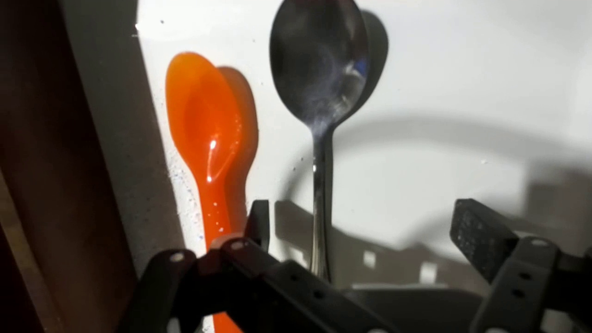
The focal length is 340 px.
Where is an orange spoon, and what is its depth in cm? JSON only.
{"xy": [199, 116], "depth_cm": 15.0}
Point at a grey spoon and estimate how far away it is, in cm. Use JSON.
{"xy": [318, 60], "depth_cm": 14.0}
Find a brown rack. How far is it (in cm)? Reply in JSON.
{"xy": [69, 185], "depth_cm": 14.5}
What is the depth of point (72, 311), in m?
0.15
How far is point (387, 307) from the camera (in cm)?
8.7
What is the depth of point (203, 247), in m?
0.18
